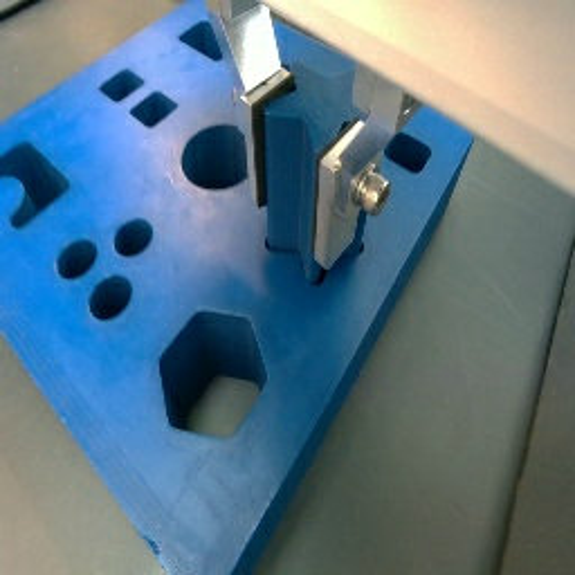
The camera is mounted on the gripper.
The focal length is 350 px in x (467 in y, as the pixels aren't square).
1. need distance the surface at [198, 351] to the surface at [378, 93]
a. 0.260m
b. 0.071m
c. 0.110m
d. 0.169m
c.
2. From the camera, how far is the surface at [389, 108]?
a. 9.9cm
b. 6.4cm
a.
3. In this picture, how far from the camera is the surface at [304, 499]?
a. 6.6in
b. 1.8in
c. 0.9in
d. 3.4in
a.
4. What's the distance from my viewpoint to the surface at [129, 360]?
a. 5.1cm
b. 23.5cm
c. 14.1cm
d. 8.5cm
c.
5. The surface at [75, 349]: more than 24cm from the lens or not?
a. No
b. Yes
a.
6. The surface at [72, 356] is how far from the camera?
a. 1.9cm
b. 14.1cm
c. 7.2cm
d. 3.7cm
b.
